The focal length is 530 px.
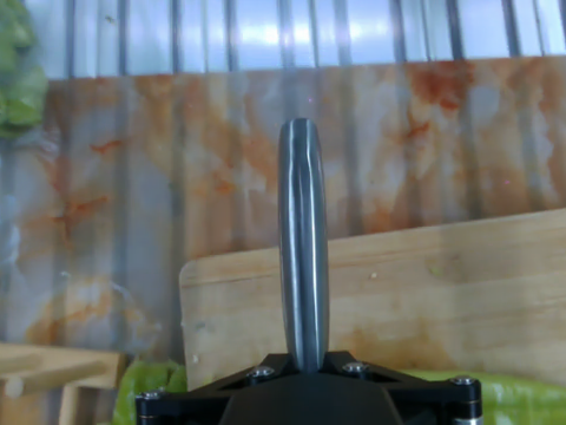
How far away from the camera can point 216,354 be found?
1.096 feet

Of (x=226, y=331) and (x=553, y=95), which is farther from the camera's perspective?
(x=553, y=95)

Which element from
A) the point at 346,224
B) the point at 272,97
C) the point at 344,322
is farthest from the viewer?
the point at 272,97

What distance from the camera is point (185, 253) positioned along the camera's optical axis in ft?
1.204

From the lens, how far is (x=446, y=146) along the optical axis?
1.195 ft

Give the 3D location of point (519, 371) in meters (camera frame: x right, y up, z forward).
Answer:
(0.143, -0.096, 0.316)

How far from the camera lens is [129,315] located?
36.2 cm

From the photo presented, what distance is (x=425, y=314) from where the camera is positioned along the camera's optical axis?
32.7cm

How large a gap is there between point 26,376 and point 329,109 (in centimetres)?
26.2

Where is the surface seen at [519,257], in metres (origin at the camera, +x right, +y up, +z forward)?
(0.149, -0.029, 0.328)

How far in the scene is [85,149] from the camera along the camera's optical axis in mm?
388

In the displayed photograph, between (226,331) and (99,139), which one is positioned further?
(99,139)

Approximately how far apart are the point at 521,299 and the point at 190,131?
249 millimetres

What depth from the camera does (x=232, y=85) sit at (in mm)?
388

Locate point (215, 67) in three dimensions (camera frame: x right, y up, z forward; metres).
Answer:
(-0.049, 0.105, 0.394)

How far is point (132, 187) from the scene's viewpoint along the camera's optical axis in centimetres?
38.0

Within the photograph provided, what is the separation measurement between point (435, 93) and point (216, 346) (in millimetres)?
227

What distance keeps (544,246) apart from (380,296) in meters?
0.108

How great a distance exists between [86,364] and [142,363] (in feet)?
0.107

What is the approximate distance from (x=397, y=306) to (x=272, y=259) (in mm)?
85

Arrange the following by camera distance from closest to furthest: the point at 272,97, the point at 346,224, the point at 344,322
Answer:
the point at 344,322 → the point at 346,224 → the point at 272,97

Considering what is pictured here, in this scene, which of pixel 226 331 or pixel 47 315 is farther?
pixel 47 315

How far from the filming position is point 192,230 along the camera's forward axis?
1.213 feet
